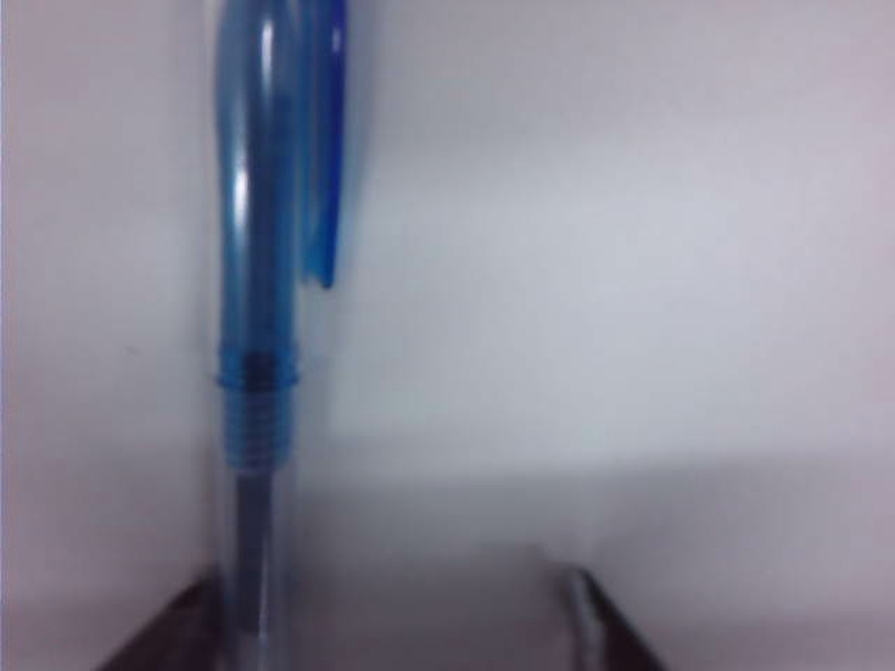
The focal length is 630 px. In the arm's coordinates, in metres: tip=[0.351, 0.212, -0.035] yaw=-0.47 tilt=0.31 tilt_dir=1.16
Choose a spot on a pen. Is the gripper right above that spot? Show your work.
Pen: pixel (277, 48)
Where the gripper would land: (402, 549)
Gap right in the picture ≈ -0.013 m
Gap up in the picture ≈ 0.073 m
Picture right, in the arm's axes = (cos(yaw), sin(yaw)) = (cos(-0.47), sin(-0.47)) = (0.892, -0.453)
Picture up, in the arm's axes = (-sin(yaw), cos(yaw)) = (0.453, 0.892)
Move = gap right · picture right + gap up · picture up = -0.013 · (0.892, -0.453) + 0.073 · (0.453, 0.892) = (0.021, 0.071) m
Target = tip + move = (0.351, 0.212) + (0.021, 0.071) = (0.372, 0.283) m
Length of the move = √(0.021² + 0.071²) = 0.074 m
Lined up (within 0.02 m)? 0.074 ≥ 0.02, so no
